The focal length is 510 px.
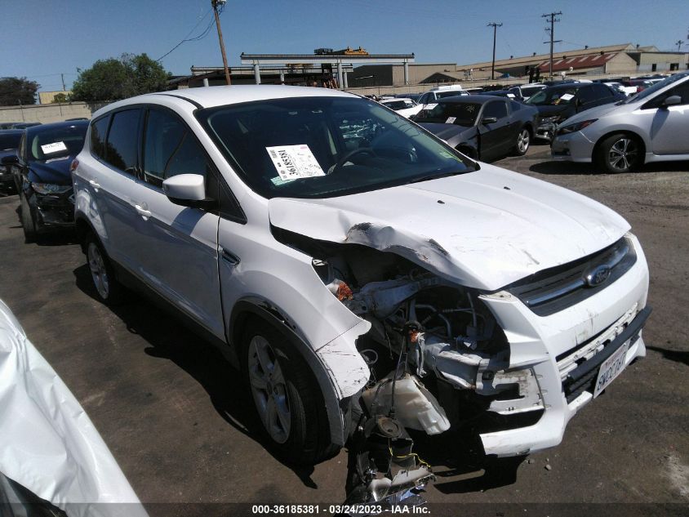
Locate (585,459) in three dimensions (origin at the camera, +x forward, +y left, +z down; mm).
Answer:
(2519, -1196, 995)

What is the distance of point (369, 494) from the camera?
2.17 metres

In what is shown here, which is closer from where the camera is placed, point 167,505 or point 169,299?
point 167,505

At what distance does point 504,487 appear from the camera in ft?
7.88

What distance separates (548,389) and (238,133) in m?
2.13

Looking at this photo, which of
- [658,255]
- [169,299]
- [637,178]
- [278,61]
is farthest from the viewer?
[278,61]

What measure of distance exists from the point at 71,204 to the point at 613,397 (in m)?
6.87

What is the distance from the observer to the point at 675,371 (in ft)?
10.3

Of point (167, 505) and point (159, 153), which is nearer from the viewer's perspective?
point (167, 505)

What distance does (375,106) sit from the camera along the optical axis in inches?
151

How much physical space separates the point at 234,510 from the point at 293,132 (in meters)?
2.10

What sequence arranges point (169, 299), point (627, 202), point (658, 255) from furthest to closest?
1. point (627, 202)
2. point (658, 255)
3. point (169, 299)

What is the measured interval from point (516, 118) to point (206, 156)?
10027mm

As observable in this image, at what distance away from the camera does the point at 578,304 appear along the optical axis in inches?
86.8

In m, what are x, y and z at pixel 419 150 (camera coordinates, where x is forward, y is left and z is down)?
(3.44, -0.51, -0.73)

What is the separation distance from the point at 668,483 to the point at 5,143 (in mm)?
14943

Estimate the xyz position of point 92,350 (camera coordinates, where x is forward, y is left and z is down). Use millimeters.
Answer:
(4064, 2012, 737)

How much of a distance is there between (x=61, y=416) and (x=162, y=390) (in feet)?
6.23

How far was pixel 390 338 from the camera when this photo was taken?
2.35 m

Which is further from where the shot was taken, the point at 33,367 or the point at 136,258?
the point at 136,258

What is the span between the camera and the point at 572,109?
13.2 metres

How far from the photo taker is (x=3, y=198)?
12.6m

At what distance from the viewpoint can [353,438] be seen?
2.44 meters
